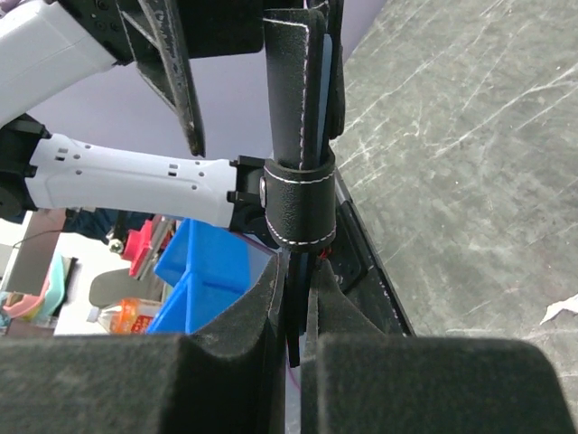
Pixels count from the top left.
whats closer to the camera the point at (248, 315) or the point at (44, 89)
(A) the point at (44, 89) (B) the point at (248, 315)
B
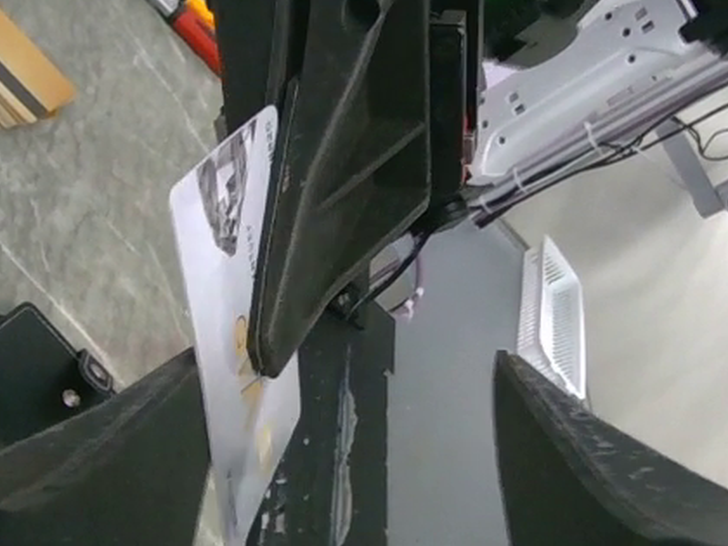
whats closer to the camera the point at (259, 94) or the point at (565, 279)
(A) the point at (259, 94) (B) the point at (565, 279)
A
